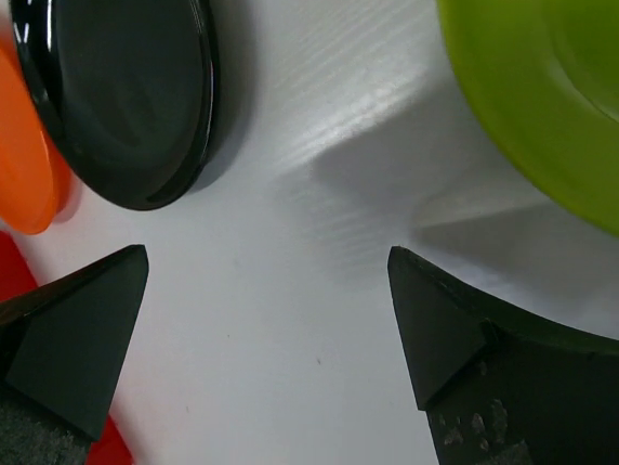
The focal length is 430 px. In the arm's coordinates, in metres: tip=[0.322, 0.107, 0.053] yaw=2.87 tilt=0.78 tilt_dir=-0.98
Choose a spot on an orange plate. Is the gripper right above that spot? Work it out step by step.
Orange plate: pixel (14, 164)
Spot straight below the gripper: (322, 220)
Error right in the picture ≈ -0.269 m
Error up in the picture ≈ -0.023 m (measured in the arm's xy plane; from this camera angle, the point appears above the landing spot)
Picture right, in the arm's axes = (cos(yaw), sin(yaw)) = (cos(2.87), sin(2.87)) = (-0.963, 0.268)
Picture up, in the arm's axes = (-sin(yaw), cos(yaw)) = (-0.268, -0.963)
Move = error right · picture right + error up · picture up = -0.269 · (-0.963, 0.268) + (-0.023) · (-0.268, -0.963) = (0.265, -0.050) m
New position = tip + move = (0.322, 0.107) + (0.265, -0.050) = (0.587, 0.057) m
Distance to move = √(0.265² + (-0.050)²) = 0.270 m
Lined up (within 0.02 m)? 0.270 ≥ 0.02, so no
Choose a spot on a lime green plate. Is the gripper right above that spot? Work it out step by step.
Lime green plate: pixel (528, 10)
Spot straight below the gripper: (322, 220)
Error right in the picture ≈ 0.062 m
Error up in the picture ≈ 0.079 m
Picture right, in the arm's axes = (cos(yaw), sin(yaw)) = (cos(2.87), sin(2.87)) = (-0.963, 0.268)
Picture up, in the arm's axes = (-sin(yaw), cos(yaw)) = (-0.268, -0.963)
Move = error right · picture right + error up · picture up = 0.062 · (-0.963, 0.268) + 0.079 · (-0.268, -0.963) = (-0.081, -0.059) m
New position = tip + move = (0.322, 0.107) + (-0.081, -0.059) = (0.241, 0.048) m
Distance to move = √((-0.081)² + (-0.059)²) = 0.100 m
Lined up (within 0.02 m)? 0.100 ≥ 0.02, so no
